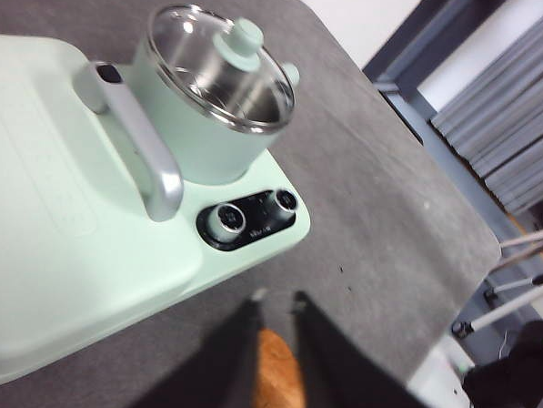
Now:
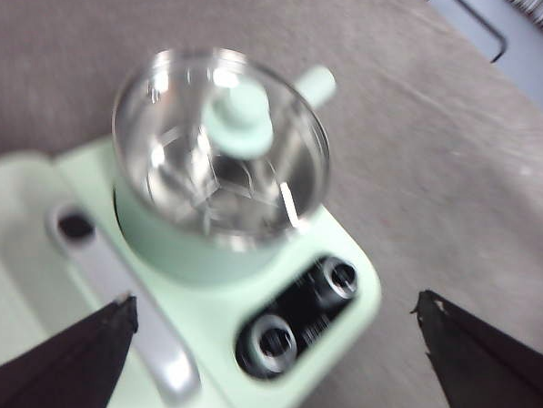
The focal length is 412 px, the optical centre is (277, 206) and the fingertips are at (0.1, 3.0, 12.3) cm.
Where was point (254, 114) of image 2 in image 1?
[252, 41]
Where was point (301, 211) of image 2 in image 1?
[267, 121]
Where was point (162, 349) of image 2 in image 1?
[162, 162]
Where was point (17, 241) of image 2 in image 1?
[51, 83]
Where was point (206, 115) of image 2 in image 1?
[215, 40]
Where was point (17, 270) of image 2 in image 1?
[48, 99]
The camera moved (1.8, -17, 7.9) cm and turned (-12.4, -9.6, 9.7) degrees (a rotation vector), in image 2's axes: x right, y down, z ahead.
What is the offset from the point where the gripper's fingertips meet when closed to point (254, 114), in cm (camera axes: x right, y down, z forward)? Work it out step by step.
Match in image 1: (252, 41)
Lens distortion: small
Corrected for the turn = (252, 41) rotated by (12.4, 9.6, -9.7) degrees = (283, -72)
Disparity in y = -72 - 114 = -186 px
Pixels from centre = -72 - 206 = -278 px
Depth = (focal length × move down - pixels from centre × move ahead) / disparity = (412 × (-17) - (-278) × 7.9) / (-186) = (-7004 - (-2196.2)) / (-186) = -4807.8 / (-186) = 25.8 cm
Right of the camera = (x - centre x) × depth / focal length = (254 - 277) × 25.8 / 412 = -1.4 cm
Down from the camera = (y - centre y) × depth / focal length = (114 - 206) × 25.8 / 412 = -5.8 cm
Offset = (right, down, depth) - fingertips = (-1.4, -5.8, 25.8) - (0.1, 3.0, 12.3) = (-1.5, -8.8, 13.5) cm
Would closing now pinch that exact spot? no
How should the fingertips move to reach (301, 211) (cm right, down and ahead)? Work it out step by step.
Match in image 1: (267, 121)
Lens distortion: small
Corrected for the turn = (267, 121) rotated by (12.4, 9.6, -9.7) degrees = (315, 18)
Disparity in y = 18 - 211 = -193 px
Pixels from centre = 18 - 206 = -188 px
Depth = (focal length × move down - pixels from centre × move ahead) / disparity = (412 × (-17) - (-188) × 7.9) / (-193) = (-7004 - (-1485.2)) / (-193) = -5518.8 / (-193) = 28.6 cm
Right of the camera = (x - centre x) × depth / focal length = (301 - 277) × 28.6 / 412 = 1.7 cm
Down from the camera = (y - centre y) × depth / focal length = (211 - 206) × 28.6 / 412 = 0.3 cm
Offset = (right, down, depth) - fingertips = (1.7, 0.3, 28.6) - (0.1, 3.0, 12.3) = (1.6, -2.7, 16.3) cm
Would closing now pinch that exact spot? no
